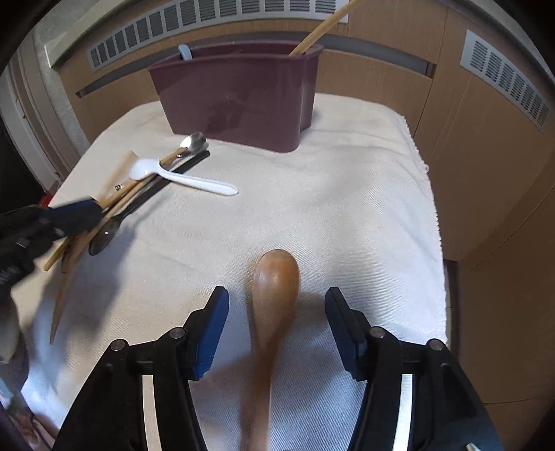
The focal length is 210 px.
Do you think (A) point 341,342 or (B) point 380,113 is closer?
(A) point 341,342

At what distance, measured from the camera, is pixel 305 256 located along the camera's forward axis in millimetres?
144

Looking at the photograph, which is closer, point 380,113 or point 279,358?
point 279,358

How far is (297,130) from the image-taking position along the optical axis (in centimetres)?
19.2

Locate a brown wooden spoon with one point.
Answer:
(273, 288)

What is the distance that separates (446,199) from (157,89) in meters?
0.595

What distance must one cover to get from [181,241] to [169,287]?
3.8 cm

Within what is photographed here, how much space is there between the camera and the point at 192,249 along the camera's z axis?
15.2 centimetres

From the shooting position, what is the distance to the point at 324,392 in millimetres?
96

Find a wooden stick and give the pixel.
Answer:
(324,29)

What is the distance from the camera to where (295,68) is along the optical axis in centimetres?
13.0

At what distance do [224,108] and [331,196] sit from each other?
13.6cm

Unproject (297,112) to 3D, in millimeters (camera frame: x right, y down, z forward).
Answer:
(20, -113, 172)

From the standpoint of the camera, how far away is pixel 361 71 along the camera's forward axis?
24.3 centimetres

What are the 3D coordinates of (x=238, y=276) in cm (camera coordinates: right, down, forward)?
(-2.6, 2.7, 14.0)

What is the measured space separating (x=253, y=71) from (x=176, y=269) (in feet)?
0.550

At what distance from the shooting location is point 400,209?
156mm

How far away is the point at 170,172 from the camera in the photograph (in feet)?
0.611

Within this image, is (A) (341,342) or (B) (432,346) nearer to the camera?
(B) (432,346)
